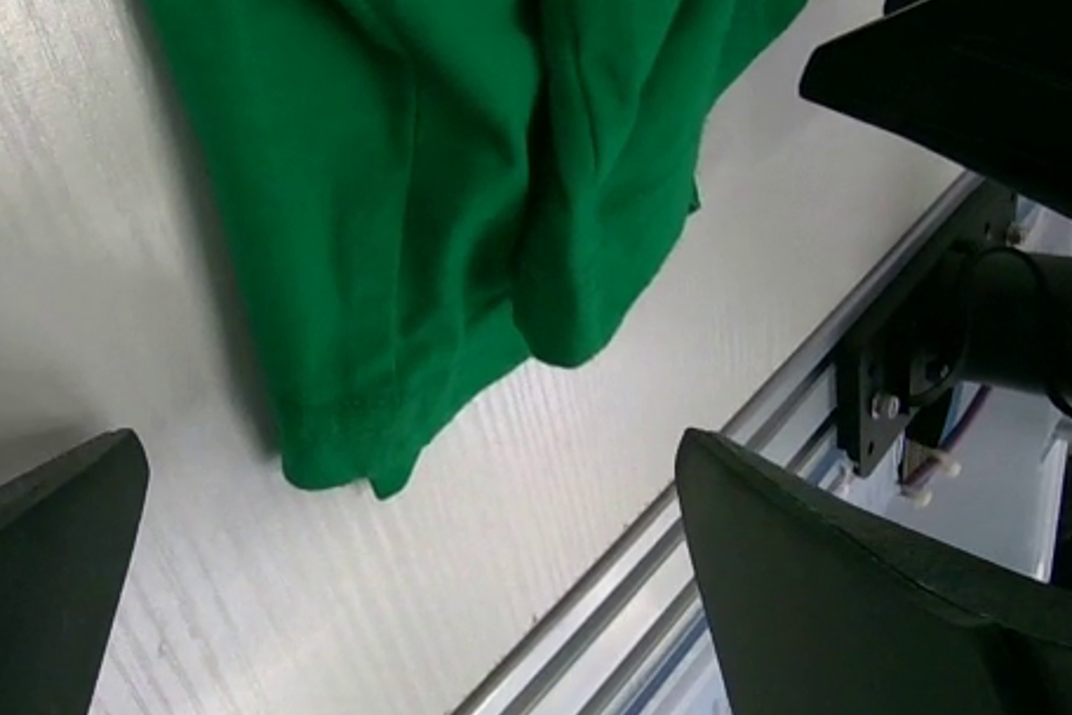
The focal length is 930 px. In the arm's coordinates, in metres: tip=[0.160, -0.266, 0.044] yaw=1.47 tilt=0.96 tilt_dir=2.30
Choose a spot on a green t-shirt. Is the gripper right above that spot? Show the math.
Green t-shirt: pixel (454, 1)
Where the gripper would land: (315, 418)
Error right in the picture ≈ 0.020 m
Error up in the picture ≈ 0.071 m
Picture right, in the arm's axes = (cos(yaw), sin(yaw)) = (cos(1.47), sin(1.47)) = (0.101, 0.995)
Picture up, in the arm's axes = (-sin(yaw), cos(yaw)) = (-0.995, 0.101)
Move = error right × picture right + error up × picture up = 0.020 × (0.101, 0.995) + 0.071 × (-0.995, 0.101) = (-0.069, 0.027) m
Target = tip + move = (0.160, -0.266) + (-0.069, 0.027) = (0.091, -0.239) m
Length of the move = √((-0.069)² + 0.027²) = 0.074 m
Lined up (within 0.02 m)? 0.074 ≥ 0.02, so no
